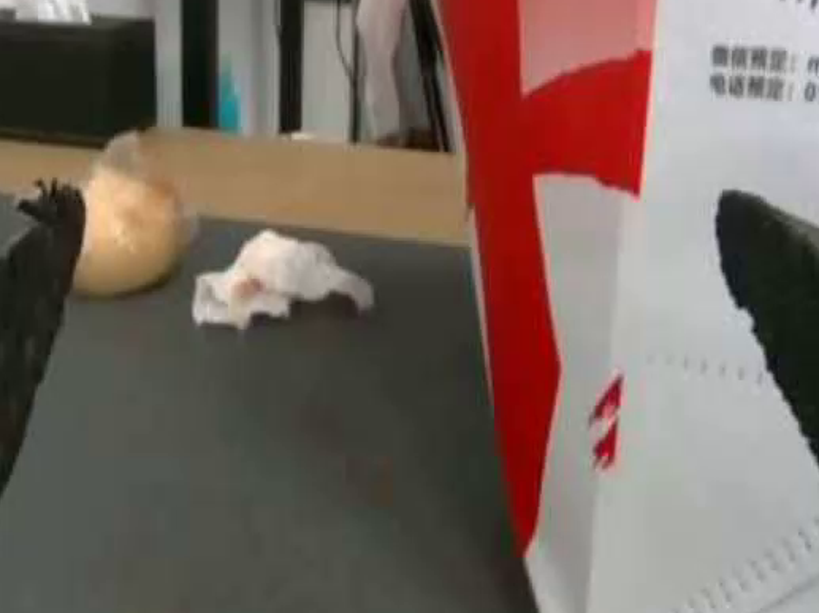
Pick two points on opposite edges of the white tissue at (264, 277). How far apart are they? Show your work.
Real size ~ 9.6 cm
Edge pixels: (195, 288), (339, 266)
Size in pixels = sqrt((339 - 195)**2 + (288 - 266)**2) = 146 px
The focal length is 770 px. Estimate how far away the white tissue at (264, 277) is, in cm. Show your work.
Depth = focal length * real size / size in pixels = 770 * 9.6 / 146 = 50.6 cm
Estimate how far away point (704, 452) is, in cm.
22.9
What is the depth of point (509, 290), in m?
0.266
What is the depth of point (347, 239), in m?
0.615
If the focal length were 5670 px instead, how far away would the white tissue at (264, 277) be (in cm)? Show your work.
Depth = focal length * real size / size in pixels = 5670 * 9.6 / 146 = 372.8 cm
